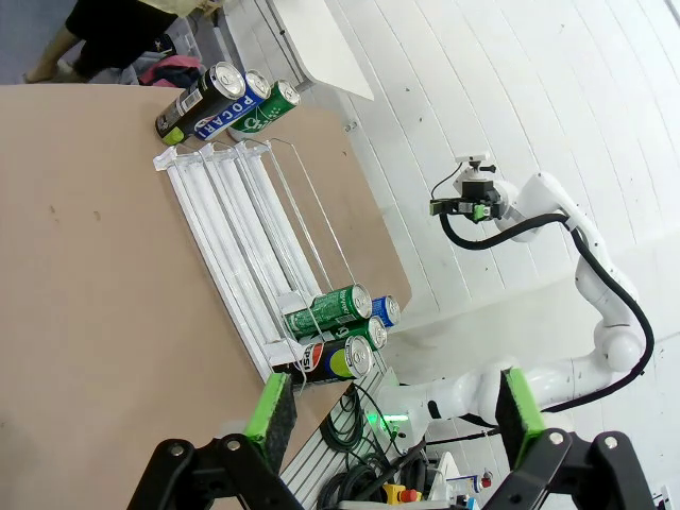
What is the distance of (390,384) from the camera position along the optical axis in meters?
1.102

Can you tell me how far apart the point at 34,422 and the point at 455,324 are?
2.022m

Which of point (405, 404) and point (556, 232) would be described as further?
point (556, 232)

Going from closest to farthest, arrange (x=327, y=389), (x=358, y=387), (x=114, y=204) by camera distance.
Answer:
(x=114, y=204) < (x=327, y=389) < (x=358, y=387)

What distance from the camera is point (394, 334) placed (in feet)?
7.322

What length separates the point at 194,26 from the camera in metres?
1.920

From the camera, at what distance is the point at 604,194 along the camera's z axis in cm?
154.6

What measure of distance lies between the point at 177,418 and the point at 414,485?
0.904 meters

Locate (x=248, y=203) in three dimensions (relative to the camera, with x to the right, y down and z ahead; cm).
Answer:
(-14.4, -8.9, 60.0)

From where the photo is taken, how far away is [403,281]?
42.00 inches

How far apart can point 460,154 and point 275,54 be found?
118.5 centimetres

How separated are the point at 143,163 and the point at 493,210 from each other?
0.656m

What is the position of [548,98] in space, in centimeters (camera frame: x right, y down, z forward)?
(100.6, -76.9, 154.0)

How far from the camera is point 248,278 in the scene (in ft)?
1.793

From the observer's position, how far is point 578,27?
1355 mm

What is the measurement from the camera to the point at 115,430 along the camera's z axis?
0.317 meters

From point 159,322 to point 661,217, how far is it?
2.103 m

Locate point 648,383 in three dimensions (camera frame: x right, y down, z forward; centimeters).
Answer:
(176.1, 70.3, 159.2)

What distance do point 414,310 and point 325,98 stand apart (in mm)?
1294

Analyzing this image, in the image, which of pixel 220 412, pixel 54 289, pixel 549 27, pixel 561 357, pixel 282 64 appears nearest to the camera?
pixel 54 289

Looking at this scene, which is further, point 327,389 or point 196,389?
point 327,389

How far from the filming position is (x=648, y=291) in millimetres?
1527
